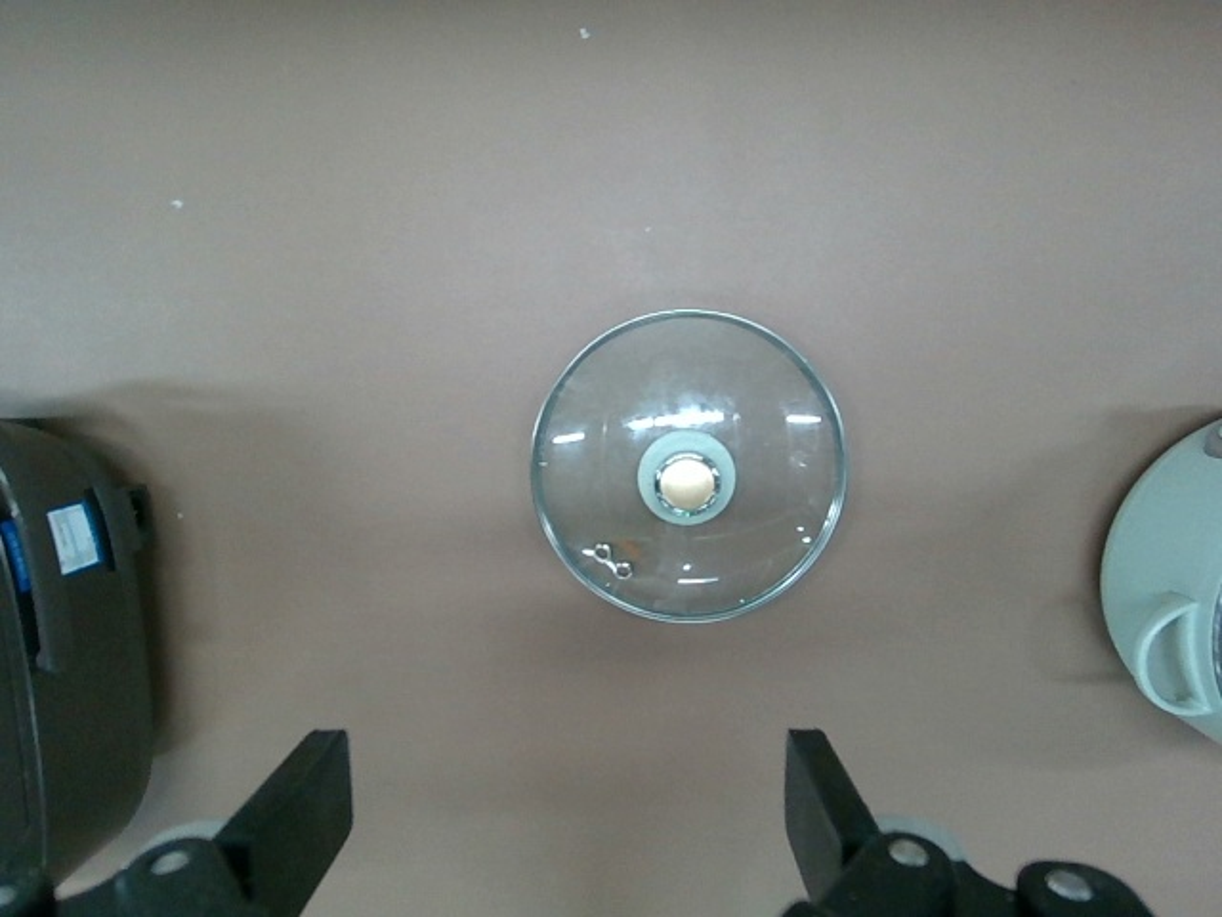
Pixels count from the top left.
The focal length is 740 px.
The lid located at [690, 476] measures 236 mm across.
The camera's distance to the lid located at [690, 476] comes out to 521 mm.
